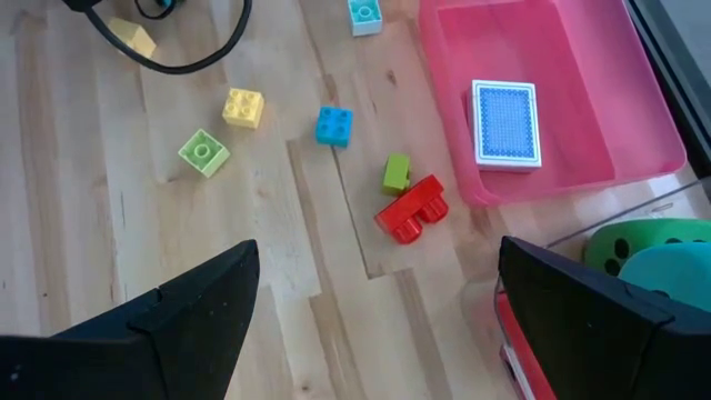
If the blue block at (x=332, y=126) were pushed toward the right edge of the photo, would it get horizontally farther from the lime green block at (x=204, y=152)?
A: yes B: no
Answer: A
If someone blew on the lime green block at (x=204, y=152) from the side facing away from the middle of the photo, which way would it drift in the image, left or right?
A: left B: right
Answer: B
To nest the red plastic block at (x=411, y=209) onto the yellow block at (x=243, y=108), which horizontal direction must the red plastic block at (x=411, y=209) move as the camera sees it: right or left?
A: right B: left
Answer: B
